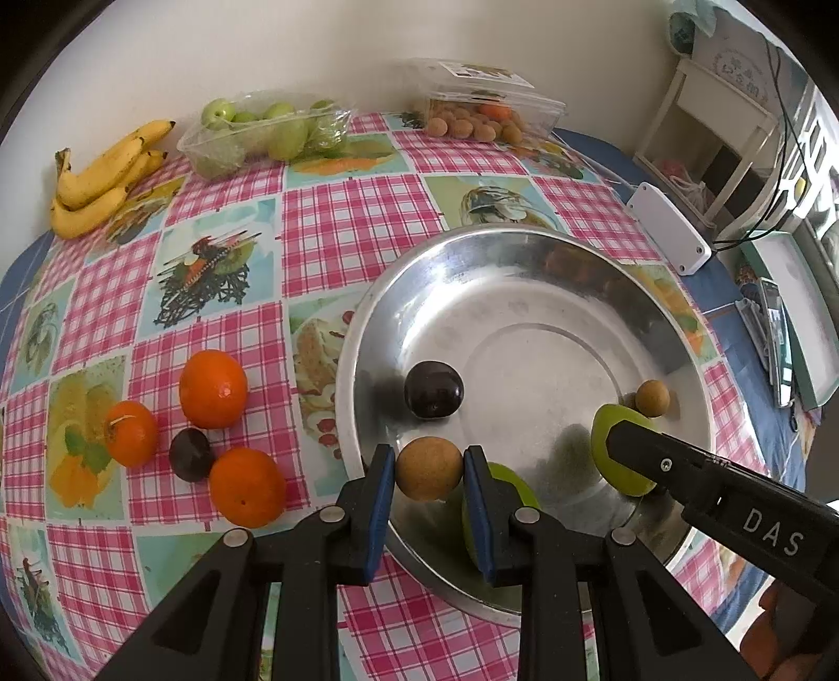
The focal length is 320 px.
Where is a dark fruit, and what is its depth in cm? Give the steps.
Location: (432, 384)
Edge pixels: (404, 390), (463, 390)
Apparent size = 463 − 404 = 59 px
Real size ≈ 2.8 cm
Distance from the camera = focal length × real size / apparent size = 320 × 2.8 / 59 = 15.2 cm
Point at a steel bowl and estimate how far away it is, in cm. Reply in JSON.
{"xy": [549, 334], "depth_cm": 19.8}
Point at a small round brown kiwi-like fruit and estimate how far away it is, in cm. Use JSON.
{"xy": [429, 464], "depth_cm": 11.1}
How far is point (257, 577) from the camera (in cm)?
6.1
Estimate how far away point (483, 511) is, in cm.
8.5
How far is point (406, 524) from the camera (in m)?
0.120
